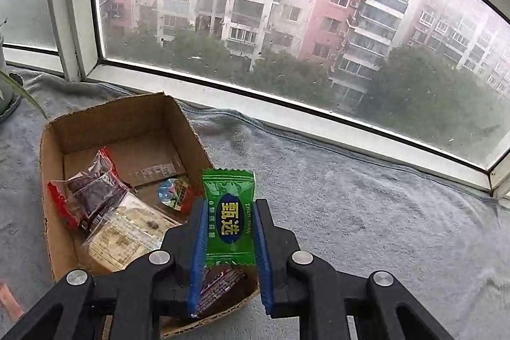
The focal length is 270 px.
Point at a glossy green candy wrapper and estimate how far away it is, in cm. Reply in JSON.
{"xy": [228, 190], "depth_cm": 12.3}
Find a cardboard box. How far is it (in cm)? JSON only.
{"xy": [150, 140], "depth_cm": 34.9}
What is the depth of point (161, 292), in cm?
6.7
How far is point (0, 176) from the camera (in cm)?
27.4
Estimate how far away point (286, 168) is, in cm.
35.7
